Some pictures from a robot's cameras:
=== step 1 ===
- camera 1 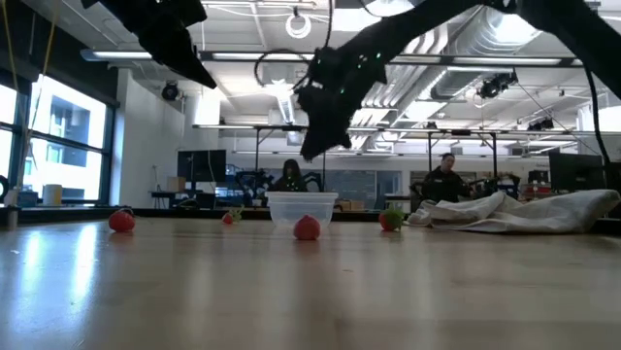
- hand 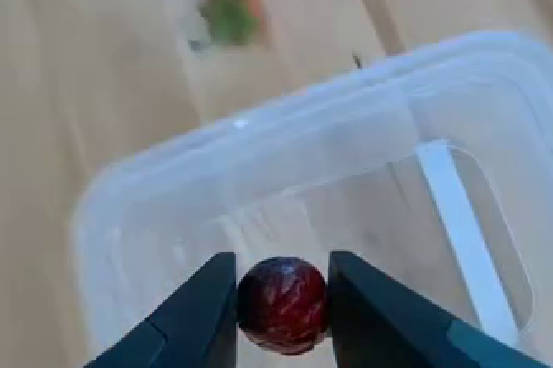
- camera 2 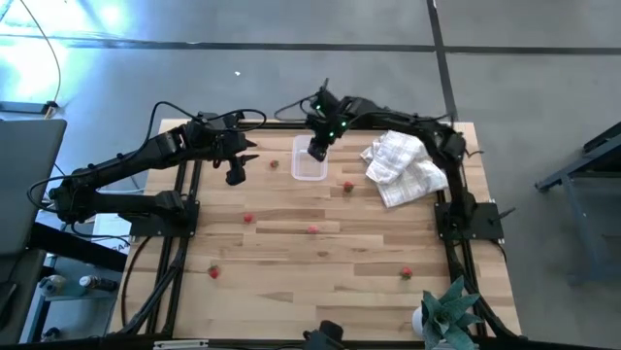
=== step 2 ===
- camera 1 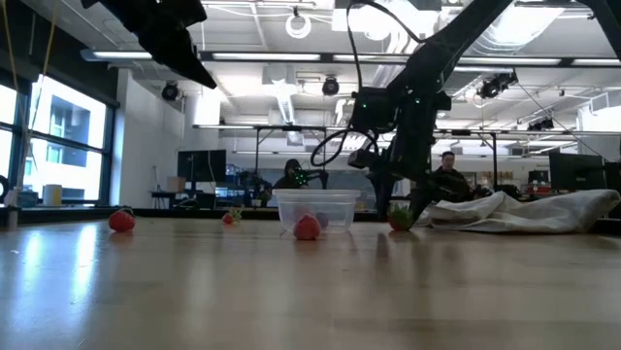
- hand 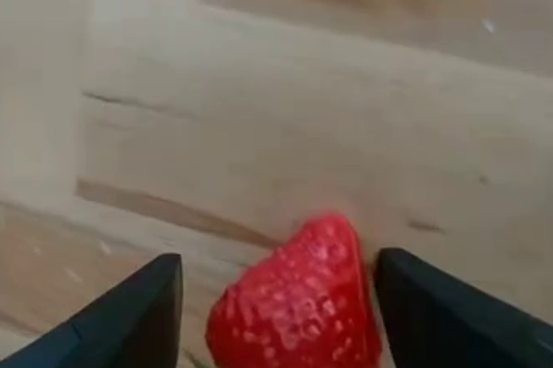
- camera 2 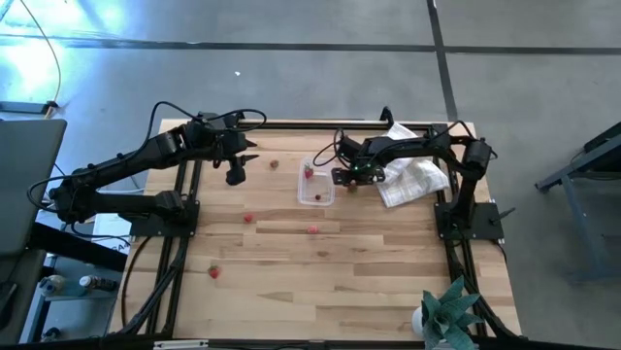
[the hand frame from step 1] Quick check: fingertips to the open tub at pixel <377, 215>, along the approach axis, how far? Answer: 4.0 inches
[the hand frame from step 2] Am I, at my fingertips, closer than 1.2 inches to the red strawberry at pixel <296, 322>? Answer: Yes
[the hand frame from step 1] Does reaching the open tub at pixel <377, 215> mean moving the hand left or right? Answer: Right
